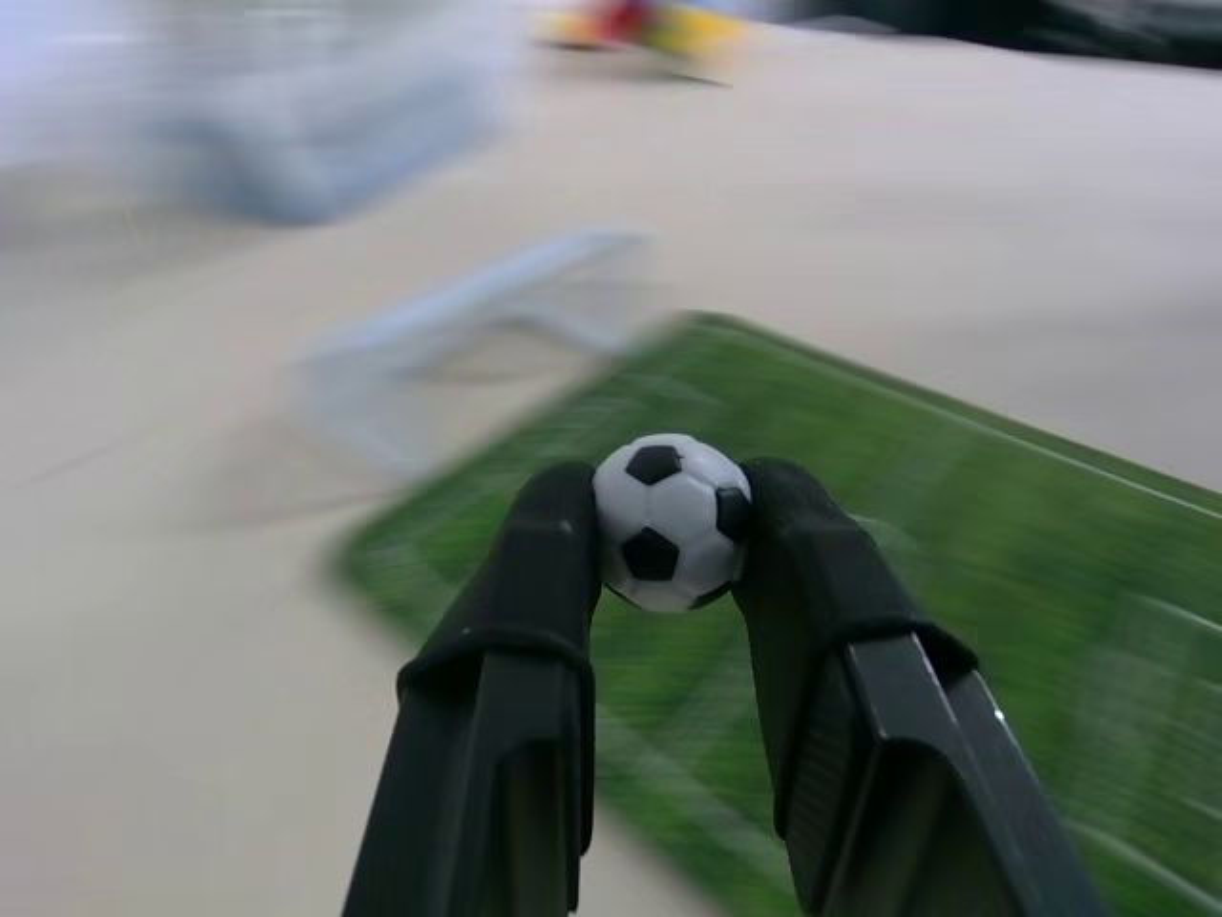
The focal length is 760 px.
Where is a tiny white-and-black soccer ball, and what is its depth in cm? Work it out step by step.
Position in the image: (673, 524)
Opposite edges: (672, 434), (672, 612)
Size in pixels = 612 − 434 = 178 px
Real size ≈ 2.2 cm
Distance = focal length × real size ÷ size in pixels = 760 × 2.2 ÷ 178 = 9.4 cm
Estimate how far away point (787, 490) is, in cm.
9.0
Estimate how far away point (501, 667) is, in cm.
6.3
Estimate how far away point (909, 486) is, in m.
0.243
